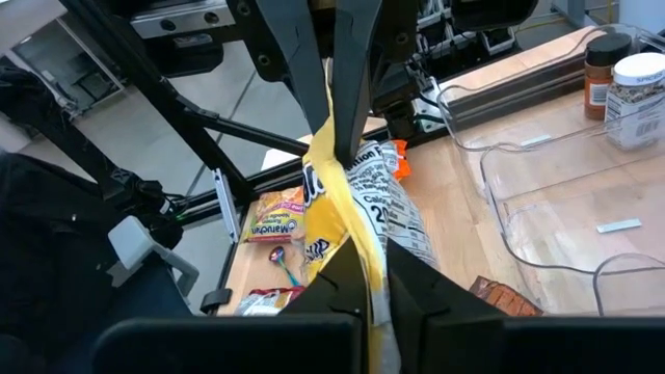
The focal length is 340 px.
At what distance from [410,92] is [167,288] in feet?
3.520

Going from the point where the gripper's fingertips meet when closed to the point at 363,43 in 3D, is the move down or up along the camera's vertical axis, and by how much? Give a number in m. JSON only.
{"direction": "up", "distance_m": 0.068}

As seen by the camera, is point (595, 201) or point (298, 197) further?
point (298, 197)

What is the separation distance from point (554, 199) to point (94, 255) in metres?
1.349

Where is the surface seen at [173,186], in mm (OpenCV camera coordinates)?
(-1448, -24, 3012)

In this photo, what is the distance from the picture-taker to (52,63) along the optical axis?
5.033 meters

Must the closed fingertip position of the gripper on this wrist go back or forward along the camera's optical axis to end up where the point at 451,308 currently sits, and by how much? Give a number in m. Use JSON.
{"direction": "back", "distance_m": 0.049}

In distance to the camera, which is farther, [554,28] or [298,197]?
[554,28]

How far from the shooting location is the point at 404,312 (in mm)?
68

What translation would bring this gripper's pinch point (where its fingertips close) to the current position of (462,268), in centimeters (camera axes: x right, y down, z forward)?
(14.9, 8.0, 30.6)

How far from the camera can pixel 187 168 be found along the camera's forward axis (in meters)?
3.145

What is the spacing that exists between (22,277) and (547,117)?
1.410 m

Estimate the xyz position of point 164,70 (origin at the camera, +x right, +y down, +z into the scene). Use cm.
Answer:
(-8.6, -6.1, 17.0)

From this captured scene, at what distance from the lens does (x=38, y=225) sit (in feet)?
3.333

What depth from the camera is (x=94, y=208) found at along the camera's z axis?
3.513 ft

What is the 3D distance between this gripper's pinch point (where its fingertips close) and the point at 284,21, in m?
0.085

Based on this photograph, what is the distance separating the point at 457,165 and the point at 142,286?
4.050 ft

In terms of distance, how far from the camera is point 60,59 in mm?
5077

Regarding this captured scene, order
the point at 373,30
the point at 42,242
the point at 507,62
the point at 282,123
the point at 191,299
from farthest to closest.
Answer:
the point at 282,123 > the point at 191,299 > the point at 42,242 > the point at 507,62 > the point at 373,30

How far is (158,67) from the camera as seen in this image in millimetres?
166

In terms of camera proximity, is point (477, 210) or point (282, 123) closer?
point (477, 210)

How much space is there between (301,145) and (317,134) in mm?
541

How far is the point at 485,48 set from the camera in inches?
80.48

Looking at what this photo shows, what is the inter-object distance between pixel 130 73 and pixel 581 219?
2.223 feet

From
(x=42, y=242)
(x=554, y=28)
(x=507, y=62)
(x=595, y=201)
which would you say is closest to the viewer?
(x=595, y=201)

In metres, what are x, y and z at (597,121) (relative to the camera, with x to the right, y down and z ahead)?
(0.378, -0.098, 0.476)

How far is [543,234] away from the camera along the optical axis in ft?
1.311
